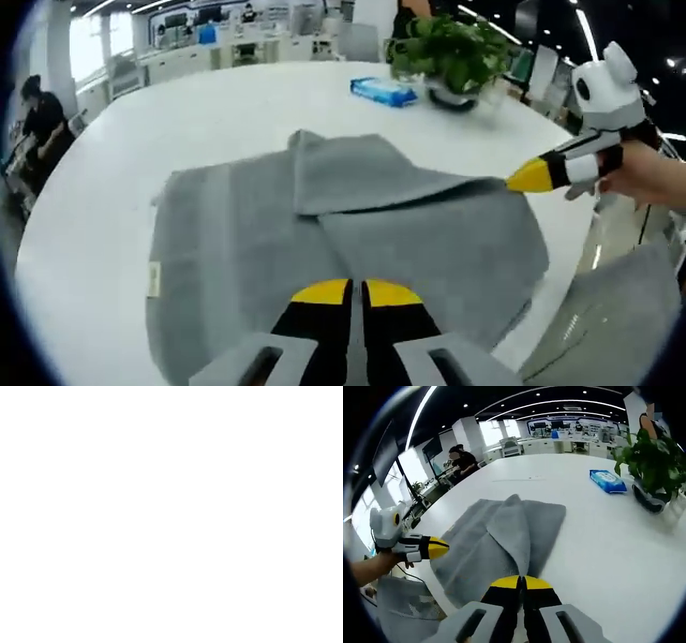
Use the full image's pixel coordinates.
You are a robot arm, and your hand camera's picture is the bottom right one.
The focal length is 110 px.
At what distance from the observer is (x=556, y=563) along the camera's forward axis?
0.202 m

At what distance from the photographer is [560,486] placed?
0.397 metres

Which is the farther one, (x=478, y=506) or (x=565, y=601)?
(x=478, y=506)

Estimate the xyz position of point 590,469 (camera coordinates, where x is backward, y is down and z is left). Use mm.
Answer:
(-477, -294, -388)

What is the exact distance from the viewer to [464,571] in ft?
0.724

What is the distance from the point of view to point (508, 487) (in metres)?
0.485

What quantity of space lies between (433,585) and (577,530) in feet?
1.341

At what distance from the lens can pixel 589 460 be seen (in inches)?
23.03

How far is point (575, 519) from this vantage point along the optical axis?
26.8 centimetres

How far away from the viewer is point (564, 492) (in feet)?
1.198

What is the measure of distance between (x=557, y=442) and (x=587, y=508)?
9.153 ft

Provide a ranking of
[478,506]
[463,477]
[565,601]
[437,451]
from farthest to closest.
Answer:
[463,477] > [437,451] > [478,506] > [565,601]

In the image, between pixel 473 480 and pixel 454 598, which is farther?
pixel 473 480

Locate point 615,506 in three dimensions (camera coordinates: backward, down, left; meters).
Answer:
(-0.262, -0.053, -0.302)

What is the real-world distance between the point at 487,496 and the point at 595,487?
0.441 m

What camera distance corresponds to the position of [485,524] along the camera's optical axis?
1.087 ft

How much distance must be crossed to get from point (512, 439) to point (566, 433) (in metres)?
1.402
